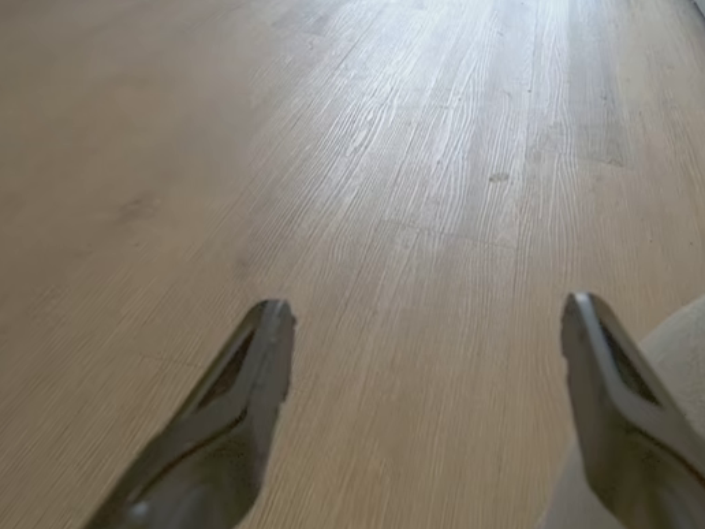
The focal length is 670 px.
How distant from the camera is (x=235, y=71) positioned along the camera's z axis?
1.200m

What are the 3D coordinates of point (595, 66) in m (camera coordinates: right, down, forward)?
(0.523, -0.426, 1.381)

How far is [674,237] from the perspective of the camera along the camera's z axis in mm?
895

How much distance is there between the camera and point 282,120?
106.7cm

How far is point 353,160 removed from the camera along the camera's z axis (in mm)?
988

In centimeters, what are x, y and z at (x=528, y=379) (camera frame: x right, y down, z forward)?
(17.8, 11.6, 67.7)

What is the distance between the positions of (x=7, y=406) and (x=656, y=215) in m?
0.819

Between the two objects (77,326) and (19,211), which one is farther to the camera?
(19,211)

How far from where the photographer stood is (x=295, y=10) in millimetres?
1476

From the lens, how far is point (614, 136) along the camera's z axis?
1126 millimetres

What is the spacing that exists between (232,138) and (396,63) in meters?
0.438

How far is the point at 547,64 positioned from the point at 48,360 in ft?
3.648

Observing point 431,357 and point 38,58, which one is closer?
point 431,357

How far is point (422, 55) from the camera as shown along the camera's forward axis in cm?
134.1

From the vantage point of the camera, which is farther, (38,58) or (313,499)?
(38,58)

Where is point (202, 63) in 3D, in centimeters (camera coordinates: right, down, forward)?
(-26.5, -35.9, 120.6)

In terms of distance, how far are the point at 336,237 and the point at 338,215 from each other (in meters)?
0.045

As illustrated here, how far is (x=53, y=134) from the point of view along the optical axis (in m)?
0.977

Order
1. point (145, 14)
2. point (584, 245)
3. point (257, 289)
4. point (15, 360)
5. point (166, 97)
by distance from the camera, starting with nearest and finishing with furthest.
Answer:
point (15, 360), point (257, 289), point (584, 245), point (166, 97), point (145, 14)

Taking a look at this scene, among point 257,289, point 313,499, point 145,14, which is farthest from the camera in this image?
point 145,14

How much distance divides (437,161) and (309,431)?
0.523m

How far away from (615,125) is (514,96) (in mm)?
193

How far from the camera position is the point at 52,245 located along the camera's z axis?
0.790 meters
